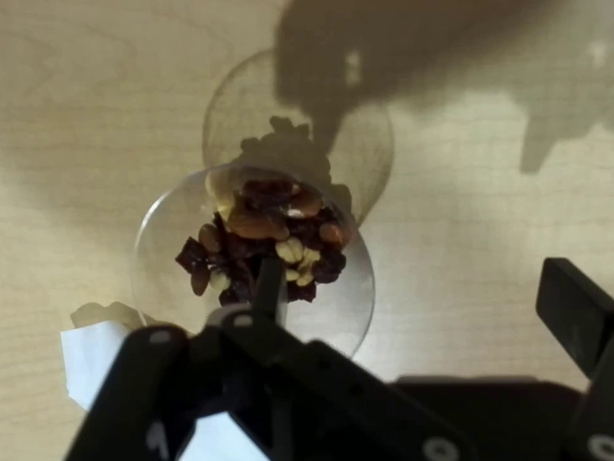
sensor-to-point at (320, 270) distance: 21.1 centimetres
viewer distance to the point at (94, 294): 25.9 centimetres
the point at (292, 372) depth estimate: 8.9 centimetres
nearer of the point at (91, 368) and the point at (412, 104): The point at (412, 104)
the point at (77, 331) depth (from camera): 24.9 centimetres
